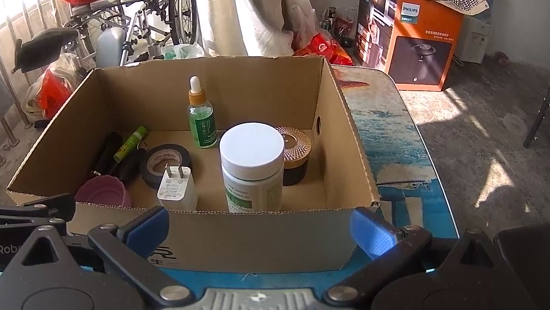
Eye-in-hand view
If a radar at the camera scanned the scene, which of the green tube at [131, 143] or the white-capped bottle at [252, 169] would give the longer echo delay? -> the green tube
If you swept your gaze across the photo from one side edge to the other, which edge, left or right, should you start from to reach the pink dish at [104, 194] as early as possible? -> left
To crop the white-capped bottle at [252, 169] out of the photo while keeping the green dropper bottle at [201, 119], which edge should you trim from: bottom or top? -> bottom
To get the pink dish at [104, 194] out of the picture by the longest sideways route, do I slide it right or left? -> right
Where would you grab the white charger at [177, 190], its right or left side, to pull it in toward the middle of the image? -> right
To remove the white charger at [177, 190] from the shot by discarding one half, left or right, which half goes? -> left
